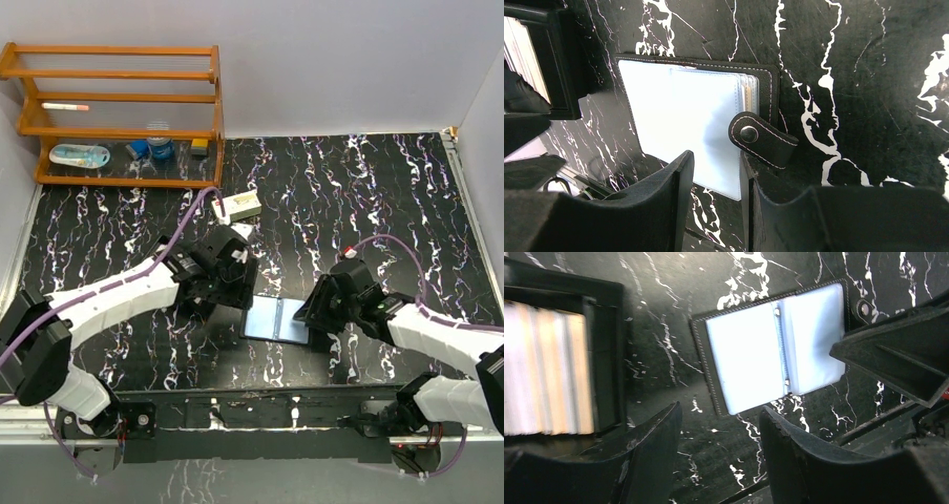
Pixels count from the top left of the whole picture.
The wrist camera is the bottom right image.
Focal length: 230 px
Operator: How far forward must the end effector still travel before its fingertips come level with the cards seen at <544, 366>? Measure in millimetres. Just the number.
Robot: 15
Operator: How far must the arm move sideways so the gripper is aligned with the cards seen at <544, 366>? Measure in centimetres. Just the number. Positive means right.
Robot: -11.1
